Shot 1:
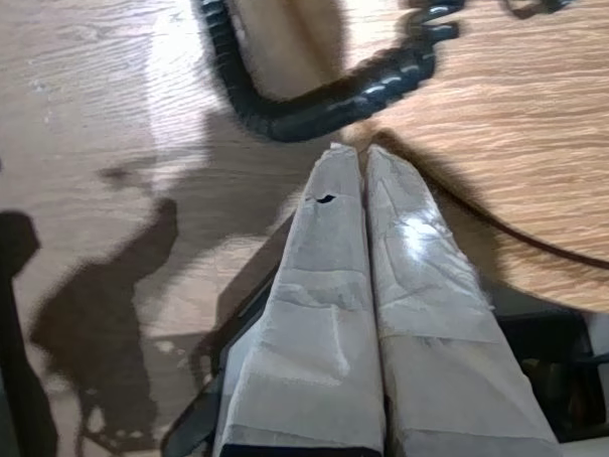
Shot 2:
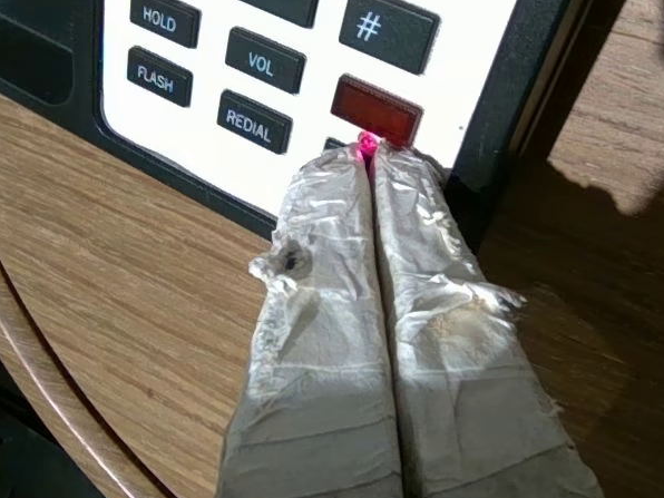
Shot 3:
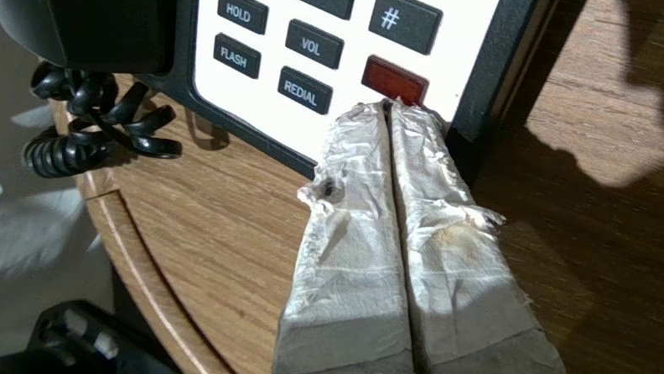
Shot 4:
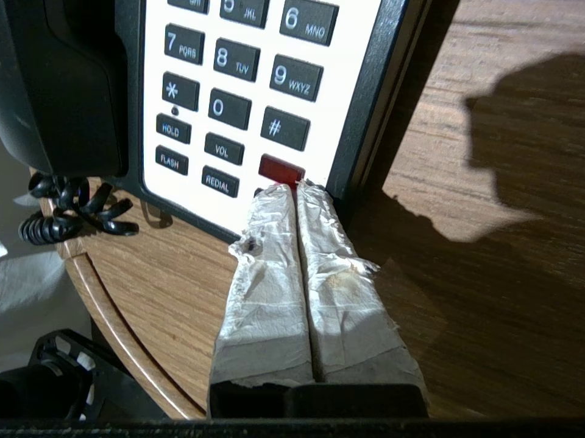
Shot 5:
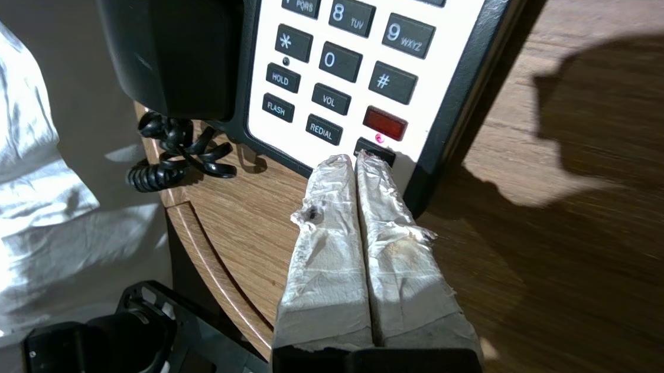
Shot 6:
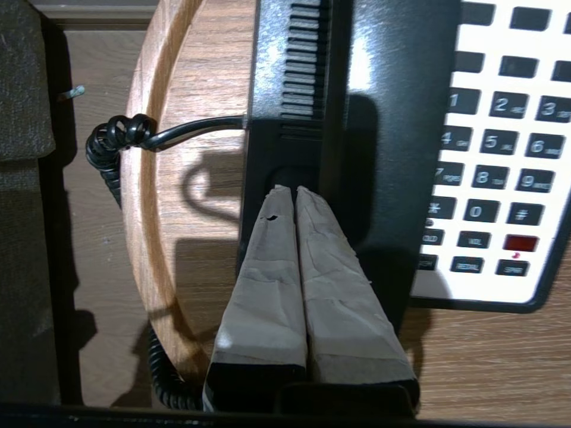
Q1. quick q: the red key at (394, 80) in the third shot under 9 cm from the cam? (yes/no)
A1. no

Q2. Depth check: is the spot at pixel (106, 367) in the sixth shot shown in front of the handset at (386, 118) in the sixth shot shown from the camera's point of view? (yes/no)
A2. no

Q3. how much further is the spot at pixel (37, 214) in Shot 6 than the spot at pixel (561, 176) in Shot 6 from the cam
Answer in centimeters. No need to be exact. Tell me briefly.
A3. Something like 45 cm.

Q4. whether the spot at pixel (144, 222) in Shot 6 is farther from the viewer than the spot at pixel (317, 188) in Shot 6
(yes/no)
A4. yes

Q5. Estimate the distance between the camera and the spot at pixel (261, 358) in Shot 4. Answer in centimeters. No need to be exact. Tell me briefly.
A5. Looks like 7 cm.

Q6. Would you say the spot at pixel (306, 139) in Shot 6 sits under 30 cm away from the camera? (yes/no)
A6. yes

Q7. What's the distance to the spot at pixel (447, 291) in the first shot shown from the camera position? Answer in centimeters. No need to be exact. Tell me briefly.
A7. Its depth is about 10 cm.

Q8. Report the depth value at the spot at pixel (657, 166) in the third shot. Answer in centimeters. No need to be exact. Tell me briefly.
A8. 12 cm from the camera.

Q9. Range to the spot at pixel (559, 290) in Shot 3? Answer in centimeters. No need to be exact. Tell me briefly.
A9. Around 15 cm.

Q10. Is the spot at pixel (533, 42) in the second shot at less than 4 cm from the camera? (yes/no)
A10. no

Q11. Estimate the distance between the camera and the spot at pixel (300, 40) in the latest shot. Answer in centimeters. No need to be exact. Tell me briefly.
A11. Its depth is about 15 cm.

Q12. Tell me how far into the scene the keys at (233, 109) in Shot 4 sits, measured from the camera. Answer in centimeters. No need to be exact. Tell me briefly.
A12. Maybe 12 cm.

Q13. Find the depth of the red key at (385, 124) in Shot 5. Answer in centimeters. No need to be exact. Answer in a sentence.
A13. The camera is 12 cm from the red key at (385, 124) in Shot 5.

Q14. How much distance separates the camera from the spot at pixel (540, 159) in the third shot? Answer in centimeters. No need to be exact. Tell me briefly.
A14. Looks like 14 cm.

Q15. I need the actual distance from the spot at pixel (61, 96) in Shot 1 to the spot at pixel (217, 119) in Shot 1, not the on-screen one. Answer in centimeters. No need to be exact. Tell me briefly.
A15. My estimate is 19 cm.

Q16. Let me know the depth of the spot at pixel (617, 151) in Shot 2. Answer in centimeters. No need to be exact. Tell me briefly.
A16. Estimated at 13 cm.

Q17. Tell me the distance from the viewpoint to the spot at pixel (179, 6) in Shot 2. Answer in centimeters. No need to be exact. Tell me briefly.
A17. It's about 12 cm away.

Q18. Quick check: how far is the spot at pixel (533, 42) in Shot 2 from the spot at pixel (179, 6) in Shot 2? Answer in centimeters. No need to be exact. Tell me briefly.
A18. I'd say 6 cm.

